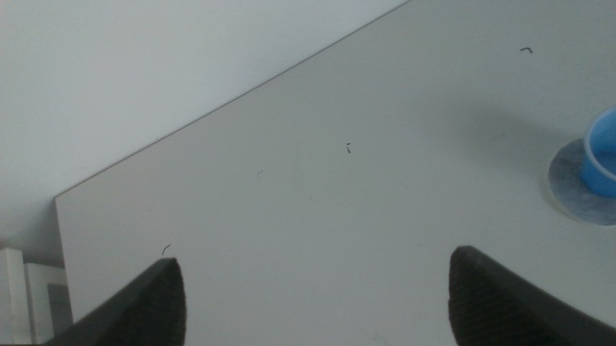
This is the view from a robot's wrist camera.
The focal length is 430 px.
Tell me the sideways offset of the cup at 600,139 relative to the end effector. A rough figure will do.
Right by 0.26 metres.

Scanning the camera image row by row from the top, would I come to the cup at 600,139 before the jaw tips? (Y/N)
Y.

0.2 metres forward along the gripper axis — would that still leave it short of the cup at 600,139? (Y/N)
Y.

